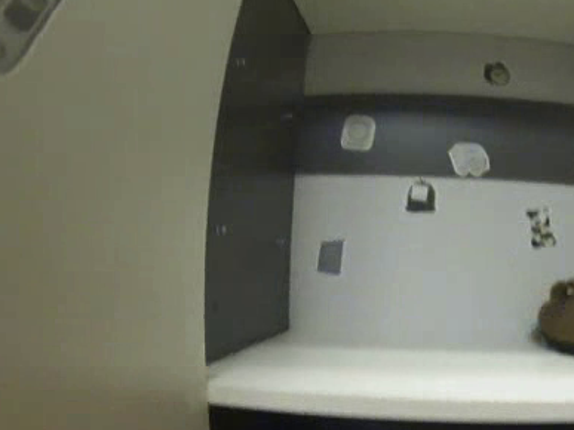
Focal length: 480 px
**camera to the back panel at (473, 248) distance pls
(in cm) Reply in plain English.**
The depth of the back panel at (473, 248) is 49.8 centimetres.

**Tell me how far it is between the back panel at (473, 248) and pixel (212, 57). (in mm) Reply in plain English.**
Straight-line distance, the back panel at (473, 248) to pixel (212, 57): 366 millimetres.

